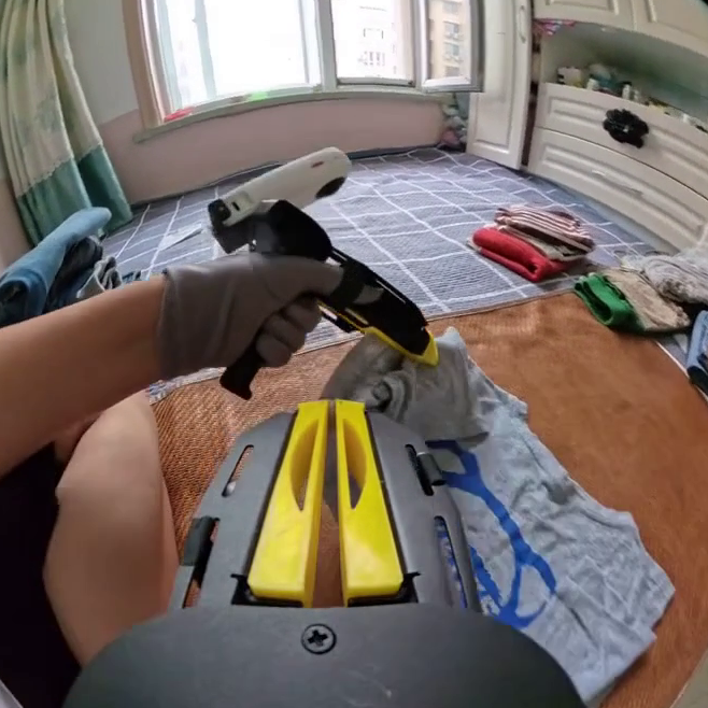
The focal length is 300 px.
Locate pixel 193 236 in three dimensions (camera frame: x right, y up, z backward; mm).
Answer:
(-574, 449, -983)

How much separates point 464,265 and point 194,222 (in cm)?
106.0

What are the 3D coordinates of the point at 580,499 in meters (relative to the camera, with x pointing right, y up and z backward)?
(0.284, -0.164, -0.280)

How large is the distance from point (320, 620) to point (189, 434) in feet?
1.310

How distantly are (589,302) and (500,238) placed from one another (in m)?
0.280

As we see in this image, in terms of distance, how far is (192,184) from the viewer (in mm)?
1585

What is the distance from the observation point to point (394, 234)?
882 millimetres

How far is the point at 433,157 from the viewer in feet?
5.956

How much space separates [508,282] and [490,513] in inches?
22.16

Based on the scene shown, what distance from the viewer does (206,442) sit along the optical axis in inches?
14.13

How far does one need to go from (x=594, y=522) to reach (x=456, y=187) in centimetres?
144.9

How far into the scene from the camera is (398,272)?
2.280ft

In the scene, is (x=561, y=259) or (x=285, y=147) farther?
(x=285, y=147)

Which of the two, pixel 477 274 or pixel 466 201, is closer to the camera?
pixel 477 274

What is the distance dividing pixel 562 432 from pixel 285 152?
206.3 cm

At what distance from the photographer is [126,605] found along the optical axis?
156mm

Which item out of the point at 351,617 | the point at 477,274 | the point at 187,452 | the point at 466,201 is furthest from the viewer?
the point at 466,201

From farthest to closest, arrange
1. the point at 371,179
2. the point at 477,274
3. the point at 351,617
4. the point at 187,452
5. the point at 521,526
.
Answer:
the point at 371,179 > the point at 477,274 > the point at 187,452 > the point at 521,526 > the point at 351,617

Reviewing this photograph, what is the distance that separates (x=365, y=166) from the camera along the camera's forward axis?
1.643 meters

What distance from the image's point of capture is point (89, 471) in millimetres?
196

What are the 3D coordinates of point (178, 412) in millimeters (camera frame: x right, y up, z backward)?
(-260, -78, -394)

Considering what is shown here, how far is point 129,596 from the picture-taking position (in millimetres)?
164

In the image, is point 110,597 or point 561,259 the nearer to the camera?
point 110,597
